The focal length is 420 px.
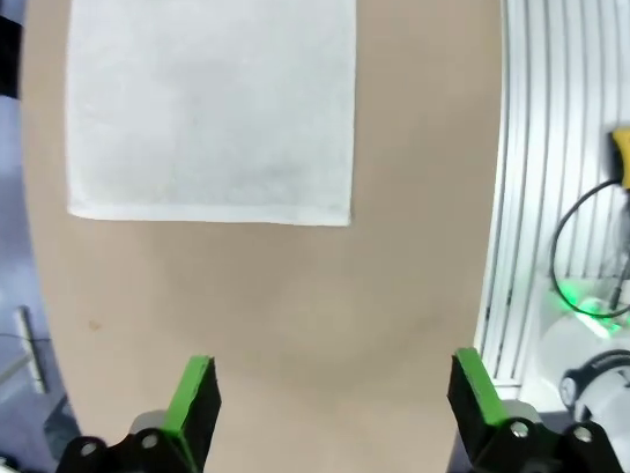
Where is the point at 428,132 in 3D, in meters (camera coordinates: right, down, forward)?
(0.111, -0.103, 0.396)

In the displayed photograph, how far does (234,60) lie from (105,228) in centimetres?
25.7

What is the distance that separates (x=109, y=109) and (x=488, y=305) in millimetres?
574

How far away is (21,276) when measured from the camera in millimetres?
1661

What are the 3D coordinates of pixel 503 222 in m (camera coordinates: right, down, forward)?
(0.261, -0.020, 0.543)

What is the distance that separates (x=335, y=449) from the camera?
1.683 ft

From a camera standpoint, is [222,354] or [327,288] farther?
[222,354]

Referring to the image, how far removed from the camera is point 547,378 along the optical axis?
542 millimetres

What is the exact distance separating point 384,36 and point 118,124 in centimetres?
31.0

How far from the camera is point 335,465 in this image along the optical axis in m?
0.522

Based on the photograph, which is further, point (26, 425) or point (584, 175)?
point (26, 425)

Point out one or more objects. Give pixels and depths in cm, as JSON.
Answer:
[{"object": "green glow", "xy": [575, 300], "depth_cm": 53.1}, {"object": "ribbed metal panel", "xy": [549, 135], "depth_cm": 50.0}]

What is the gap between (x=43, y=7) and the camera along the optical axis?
0.419 meters

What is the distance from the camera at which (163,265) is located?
479 millimetres

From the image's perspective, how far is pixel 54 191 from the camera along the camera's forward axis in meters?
0.481

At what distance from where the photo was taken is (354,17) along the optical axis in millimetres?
378

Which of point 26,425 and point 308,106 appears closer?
point 308,106

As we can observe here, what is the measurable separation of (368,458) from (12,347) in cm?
218.1
